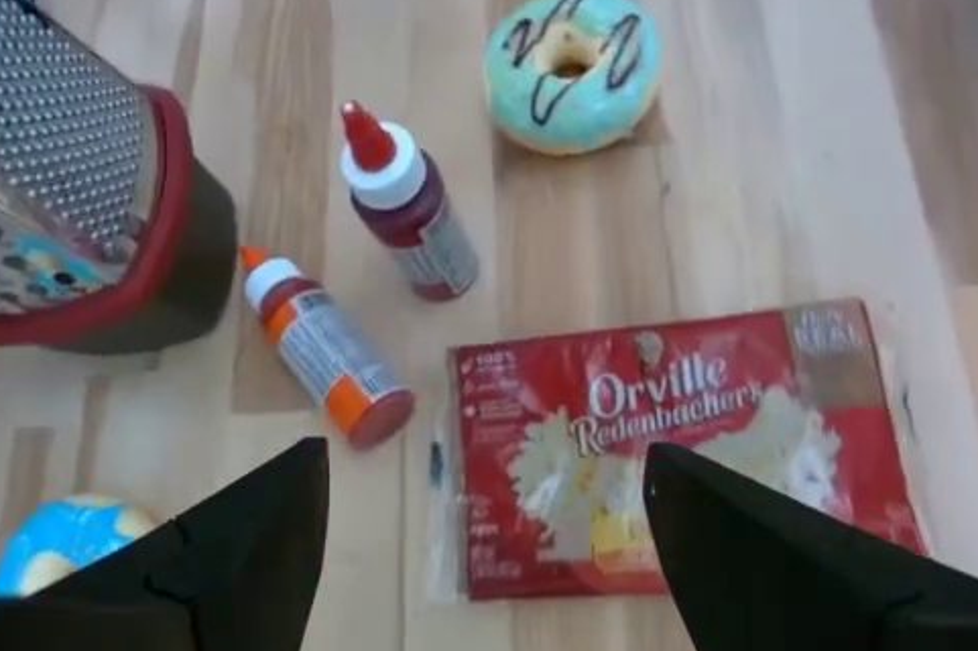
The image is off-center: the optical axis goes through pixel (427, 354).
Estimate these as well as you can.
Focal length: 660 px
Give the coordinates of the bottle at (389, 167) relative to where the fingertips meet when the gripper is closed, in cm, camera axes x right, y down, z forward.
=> -2.3, -8.3, 11.7
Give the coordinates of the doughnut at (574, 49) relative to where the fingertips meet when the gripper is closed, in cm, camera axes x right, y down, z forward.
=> 5.8, -16.0, 19.6
